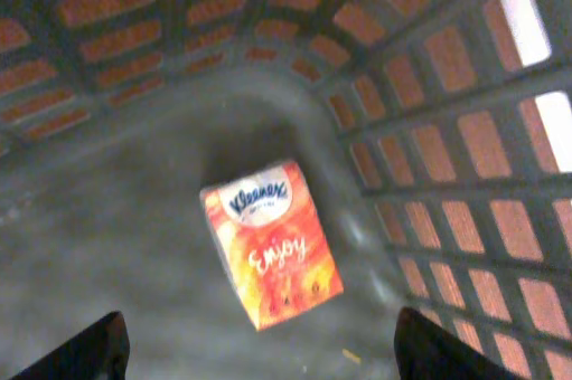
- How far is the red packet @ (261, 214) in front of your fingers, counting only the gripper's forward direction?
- Approx. 85 millimetres
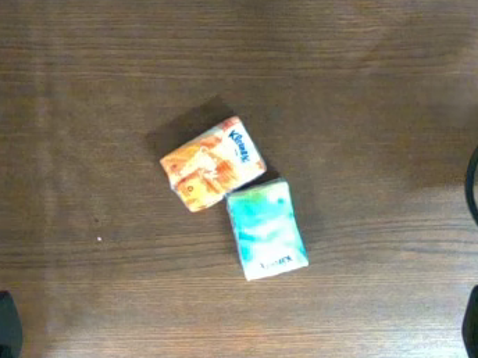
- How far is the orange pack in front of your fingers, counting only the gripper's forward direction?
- Approx. 261 millimetres
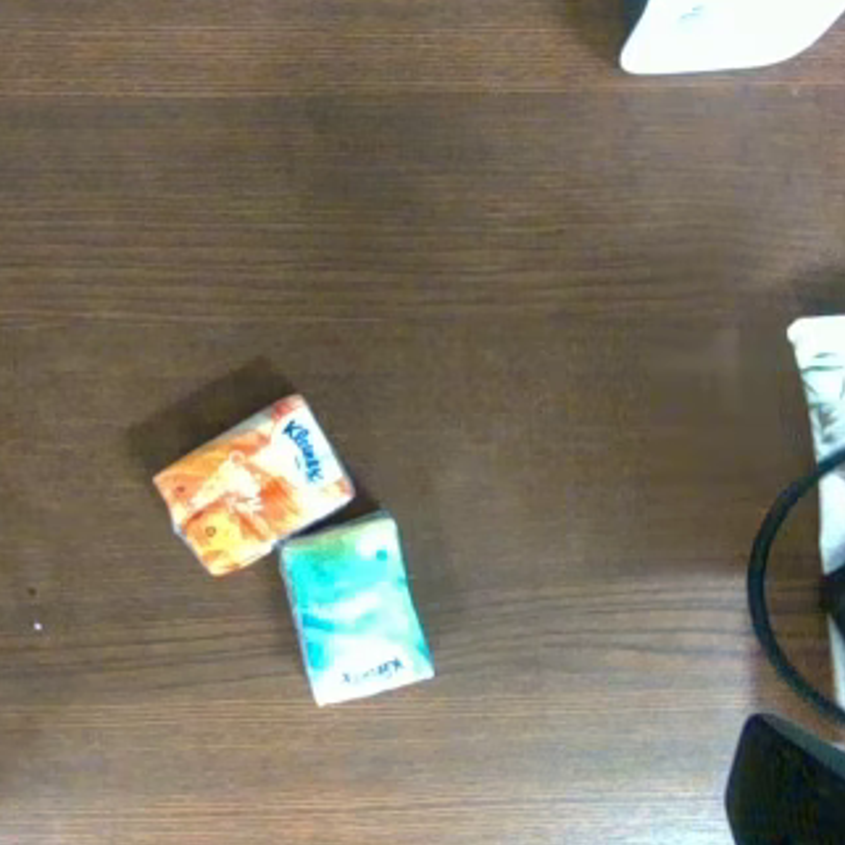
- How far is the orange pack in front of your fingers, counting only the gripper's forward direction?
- Approx. 261 millimetres
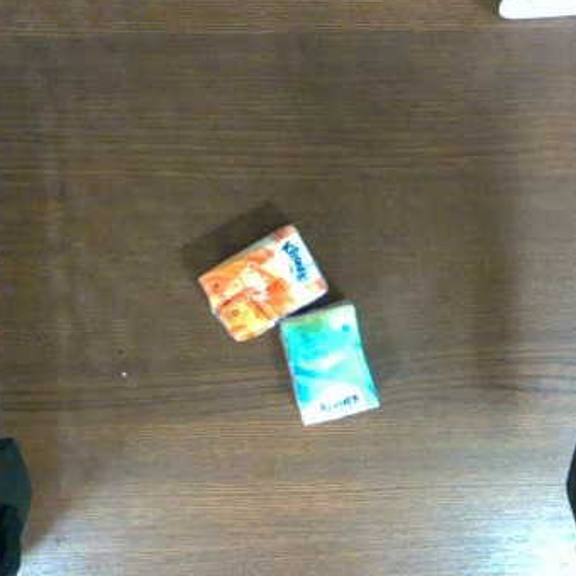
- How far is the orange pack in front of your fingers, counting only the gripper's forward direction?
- Approx. 263 millimetres
